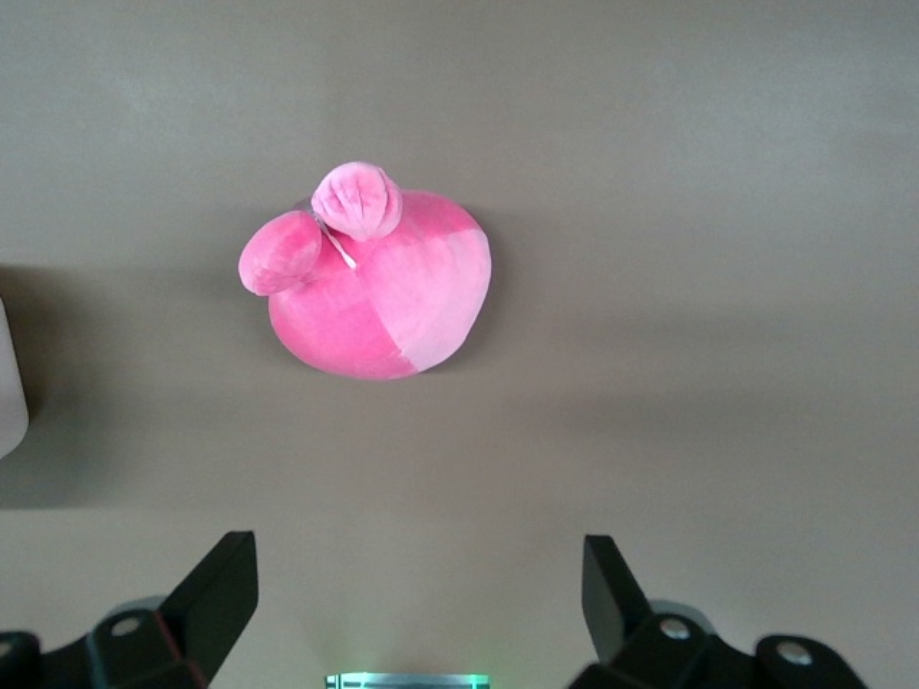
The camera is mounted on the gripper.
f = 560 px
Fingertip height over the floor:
15.2 inches.
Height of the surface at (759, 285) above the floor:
0.0 inches.
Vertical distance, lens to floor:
20.8 inches.
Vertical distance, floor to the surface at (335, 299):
5.9 inches.
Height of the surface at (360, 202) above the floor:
7.0 inches.
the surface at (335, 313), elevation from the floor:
5.8 inches.
